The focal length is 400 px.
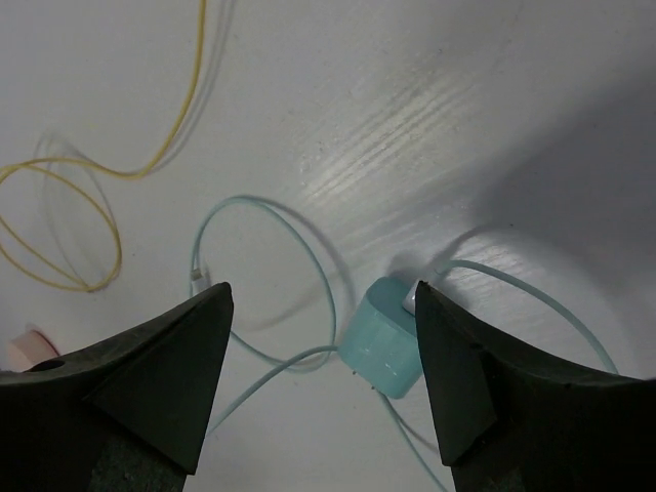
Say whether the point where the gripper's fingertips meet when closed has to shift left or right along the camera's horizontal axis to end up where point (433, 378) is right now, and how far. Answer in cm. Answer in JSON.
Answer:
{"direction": "right", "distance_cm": 3.4}

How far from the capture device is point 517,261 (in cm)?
16.4

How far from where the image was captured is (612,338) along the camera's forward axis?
15.6 cm

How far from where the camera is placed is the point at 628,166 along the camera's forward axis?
0.13 meters

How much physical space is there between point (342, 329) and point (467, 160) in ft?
0.39

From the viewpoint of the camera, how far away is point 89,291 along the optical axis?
39.0cm

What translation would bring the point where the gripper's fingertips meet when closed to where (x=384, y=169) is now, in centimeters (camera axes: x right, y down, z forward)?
(2.7, -5.2, 3.1)

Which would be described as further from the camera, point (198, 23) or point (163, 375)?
point (198, 23)

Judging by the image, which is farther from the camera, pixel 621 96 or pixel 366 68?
pixel 366 68

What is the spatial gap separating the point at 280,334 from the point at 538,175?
0.18m

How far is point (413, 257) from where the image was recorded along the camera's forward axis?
0.620 feet

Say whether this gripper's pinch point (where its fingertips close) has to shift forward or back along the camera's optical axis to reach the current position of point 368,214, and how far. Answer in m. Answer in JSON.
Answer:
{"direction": "forward", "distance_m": 0.044}

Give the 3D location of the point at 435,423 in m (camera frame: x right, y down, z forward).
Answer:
(0.029, 0.053, 0.117)

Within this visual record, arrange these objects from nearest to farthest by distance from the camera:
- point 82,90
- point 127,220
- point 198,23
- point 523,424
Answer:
point 523,424, point 198,23, point 82,90, point 127,220

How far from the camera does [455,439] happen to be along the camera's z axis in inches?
3.77

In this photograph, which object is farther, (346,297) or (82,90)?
(82,90)

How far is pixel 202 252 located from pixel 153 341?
0.19 meters

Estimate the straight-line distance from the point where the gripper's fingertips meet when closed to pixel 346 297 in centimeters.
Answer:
7.2

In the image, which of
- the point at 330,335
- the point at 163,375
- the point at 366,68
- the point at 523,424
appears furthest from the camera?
the point at 330,335

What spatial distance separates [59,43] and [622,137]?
33.1 centimetres

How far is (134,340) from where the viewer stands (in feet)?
0.30

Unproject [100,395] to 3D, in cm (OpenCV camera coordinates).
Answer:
(-4.0, 2.6, 6.7)

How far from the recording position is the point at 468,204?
0.545 ft

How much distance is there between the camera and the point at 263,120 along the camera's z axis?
205 millimetres

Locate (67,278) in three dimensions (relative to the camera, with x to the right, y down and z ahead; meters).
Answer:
(-0.275, 0.035, 0.407)

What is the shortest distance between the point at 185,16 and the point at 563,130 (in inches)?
7.44

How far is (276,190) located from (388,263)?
73mm
